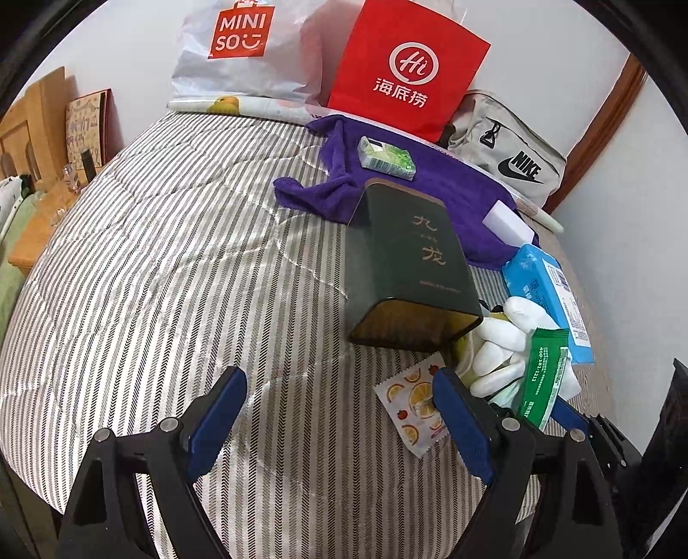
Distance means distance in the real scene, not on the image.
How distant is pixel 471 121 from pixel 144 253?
57.8cm

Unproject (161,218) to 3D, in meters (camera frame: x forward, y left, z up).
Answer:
(0.190, 0.160, 0.072)

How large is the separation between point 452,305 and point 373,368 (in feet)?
0.234

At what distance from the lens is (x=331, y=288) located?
0.679 feet

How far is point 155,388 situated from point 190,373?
0.026 meters

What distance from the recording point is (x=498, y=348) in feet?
0.542

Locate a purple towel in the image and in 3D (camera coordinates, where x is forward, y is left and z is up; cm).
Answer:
[451,180], at (38.3, -18.7, 19.7)

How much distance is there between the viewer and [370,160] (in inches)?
11.74

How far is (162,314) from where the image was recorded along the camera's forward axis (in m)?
0.152

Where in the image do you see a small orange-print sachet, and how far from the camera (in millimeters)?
(415, 402), 174 millimeters

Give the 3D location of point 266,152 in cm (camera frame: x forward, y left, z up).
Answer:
(28.2, 9.0, 18.0)

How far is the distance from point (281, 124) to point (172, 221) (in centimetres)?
25.4

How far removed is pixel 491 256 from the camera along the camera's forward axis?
27.6cm

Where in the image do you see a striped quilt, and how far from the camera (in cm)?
[172, 258], 17.6 cm

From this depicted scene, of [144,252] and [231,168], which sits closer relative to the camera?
[144,252]

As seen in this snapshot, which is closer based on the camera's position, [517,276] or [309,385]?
[309,385]

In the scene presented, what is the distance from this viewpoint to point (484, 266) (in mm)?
292

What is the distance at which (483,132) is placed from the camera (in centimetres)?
39.4

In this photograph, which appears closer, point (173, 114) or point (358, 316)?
point (358, 316)

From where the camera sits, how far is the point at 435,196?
1.100 ft
